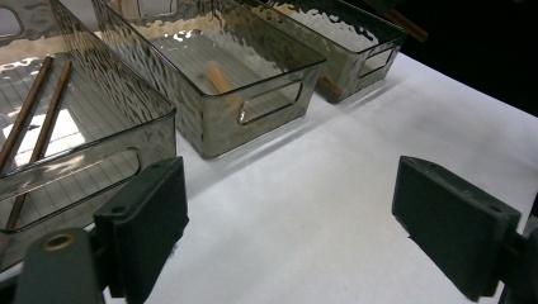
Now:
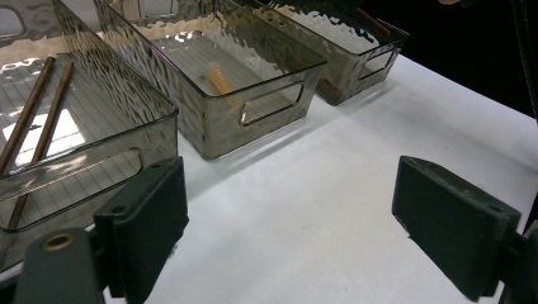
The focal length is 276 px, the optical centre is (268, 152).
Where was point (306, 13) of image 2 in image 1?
[305, 11]
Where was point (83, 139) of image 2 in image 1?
[82, 140]
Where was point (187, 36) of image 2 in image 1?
[185, 35]
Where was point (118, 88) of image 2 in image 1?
[117, 87]
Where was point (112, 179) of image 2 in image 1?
[110, 179]
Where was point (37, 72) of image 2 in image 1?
[35, 72]
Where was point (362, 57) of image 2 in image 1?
[361, 55]
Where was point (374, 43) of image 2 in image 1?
[374, 41]
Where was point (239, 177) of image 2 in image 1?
[238, 177]
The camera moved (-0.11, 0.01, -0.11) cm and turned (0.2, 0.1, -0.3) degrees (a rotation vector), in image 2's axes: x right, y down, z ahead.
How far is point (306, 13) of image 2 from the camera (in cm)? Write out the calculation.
Match in image 1: (305, 11)
Lens distortion: small
Without the rotation = (305, 11) rotated by (-0.2, -0.1, 0.3) degrees = (305, 12)
Disparity in x = 305 - 306 = -1 px, too small to triangulate
Depth by eye ≈ 51.7 cm
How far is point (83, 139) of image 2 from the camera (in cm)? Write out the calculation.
Match in image 1: (82, 140)
Lens distortion: small
Without the rotation = (82, 140) rotated by (-0.2, -0.1, 0.3) degrees = (81, 140)
Disparity in x = 81 - 83 = -2 px, too small to triangulate
Depth by eye ≈ 25.6 cm
